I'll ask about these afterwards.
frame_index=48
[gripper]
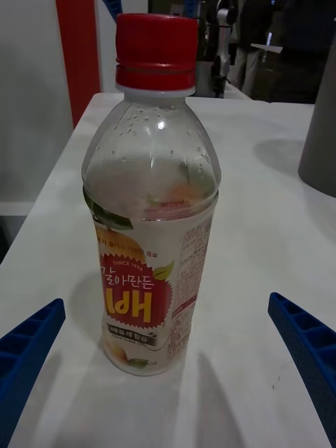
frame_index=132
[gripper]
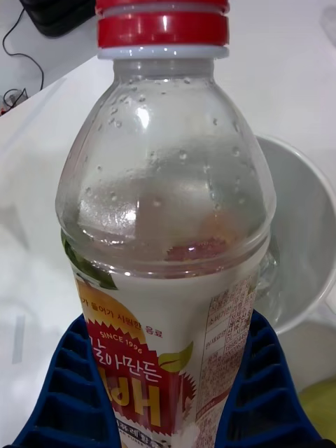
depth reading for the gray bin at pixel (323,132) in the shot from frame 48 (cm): 41.3
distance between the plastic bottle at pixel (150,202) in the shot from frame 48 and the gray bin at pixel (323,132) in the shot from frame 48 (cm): 41.5
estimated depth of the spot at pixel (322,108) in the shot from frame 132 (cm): 50.6
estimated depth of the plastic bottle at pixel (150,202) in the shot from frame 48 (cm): 10.7
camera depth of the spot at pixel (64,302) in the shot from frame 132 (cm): 50.5
